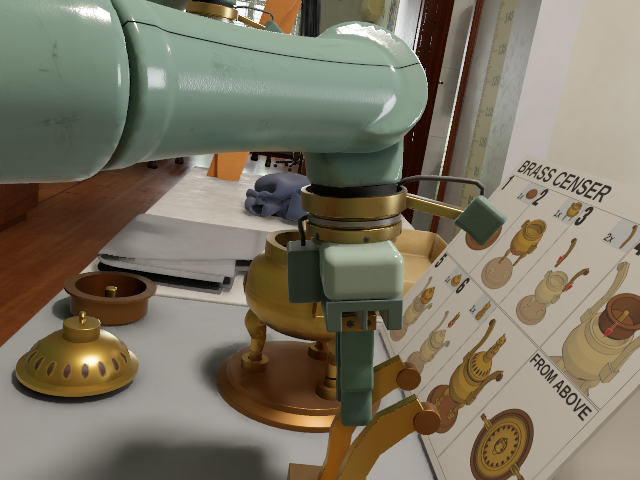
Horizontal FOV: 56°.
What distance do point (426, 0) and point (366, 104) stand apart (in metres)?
3.051

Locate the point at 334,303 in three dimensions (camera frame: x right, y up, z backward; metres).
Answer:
(0.009, -0.038, -0.355)

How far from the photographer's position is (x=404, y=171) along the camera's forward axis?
130.69 inches

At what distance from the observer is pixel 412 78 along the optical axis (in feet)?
1.197

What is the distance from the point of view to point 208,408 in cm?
57.0

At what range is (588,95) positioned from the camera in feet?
5.756

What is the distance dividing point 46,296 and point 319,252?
2.655m

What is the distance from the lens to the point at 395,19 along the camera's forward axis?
6.838m

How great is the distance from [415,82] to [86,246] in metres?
3.463

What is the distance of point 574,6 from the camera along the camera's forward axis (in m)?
1.689

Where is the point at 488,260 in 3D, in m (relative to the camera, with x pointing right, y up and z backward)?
(0.191, -0.023, -0.682)

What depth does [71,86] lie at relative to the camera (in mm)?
189

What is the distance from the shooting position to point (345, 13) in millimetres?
8668

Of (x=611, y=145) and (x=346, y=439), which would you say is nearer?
(x=346, y=439)

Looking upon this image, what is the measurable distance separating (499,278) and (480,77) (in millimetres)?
1650

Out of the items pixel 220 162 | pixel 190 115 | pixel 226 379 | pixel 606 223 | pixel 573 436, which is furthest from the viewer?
pixel 220 162

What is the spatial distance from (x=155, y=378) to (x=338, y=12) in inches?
344.81

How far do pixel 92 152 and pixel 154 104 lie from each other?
0.092 feet

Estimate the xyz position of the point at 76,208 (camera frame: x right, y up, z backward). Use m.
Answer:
(-1.758, 0.227, -4.334)

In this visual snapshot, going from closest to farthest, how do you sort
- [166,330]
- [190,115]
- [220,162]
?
[190,115], [166,330], [220,162]

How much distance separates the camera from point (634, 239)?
0.493 metres

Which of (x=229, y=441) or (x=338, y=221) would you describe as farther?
(x=229, y=441)

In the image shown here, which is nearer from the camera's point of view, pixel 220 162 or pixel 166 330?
pixel 166 330
